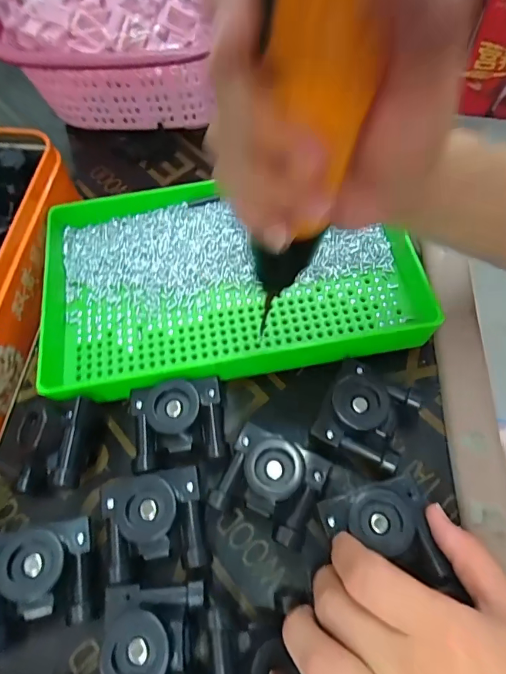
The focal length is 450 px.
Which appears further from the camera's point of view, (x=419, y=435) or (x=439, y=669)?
(x=419, y=435)

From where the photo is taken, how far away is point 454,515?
0.825 ft

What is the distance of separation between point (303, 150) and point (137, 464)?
189 mm

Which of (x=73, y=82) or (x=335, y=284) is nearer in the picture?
(x=335, y=284)

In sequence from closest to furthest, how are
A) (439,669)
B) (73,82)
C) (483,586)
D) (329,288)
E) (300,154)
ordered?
1. (300,154)
2. (439,669)
3. (483,586)
4. (329,288)
5. (73,82)

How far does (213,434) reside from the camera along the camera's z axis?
10.10 inches

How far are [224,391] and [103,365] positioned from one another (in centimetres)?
8.2

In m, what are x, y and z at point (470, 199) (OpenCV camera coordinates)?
(0.095, -0.060, 0.195)

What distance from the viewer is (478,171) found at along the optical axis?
0.190 meters

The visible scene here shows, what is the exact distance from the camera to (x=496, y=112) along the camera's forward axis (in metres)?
1.453

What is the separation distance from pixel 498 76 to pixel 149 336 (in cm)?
156.0

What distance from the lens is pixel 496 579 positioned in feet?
0.643

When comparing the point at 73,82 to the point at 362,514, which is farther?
the point at 73,82

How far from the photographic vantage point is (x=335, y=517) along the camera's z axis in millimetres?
229

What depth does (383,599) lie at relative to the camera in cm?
17.9

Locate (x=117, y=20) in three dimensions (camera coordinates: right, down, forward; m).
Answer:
(-0.103, -0.241, 0.339)

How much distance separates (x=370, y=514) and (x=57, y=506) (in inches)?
7.13

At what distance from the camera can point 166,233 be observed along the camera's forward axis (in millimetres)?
325

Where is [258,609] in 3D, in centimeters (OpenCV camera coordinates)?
(0.3, 14.6, 23.8)

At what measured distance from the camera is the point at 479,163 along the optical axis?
0.190 m

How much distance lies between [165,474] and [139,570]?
48mm

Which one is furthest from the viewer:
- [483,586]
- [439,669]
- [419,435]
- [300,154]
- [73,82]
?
[73,82]

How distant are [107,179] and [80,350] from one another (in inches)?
6.94
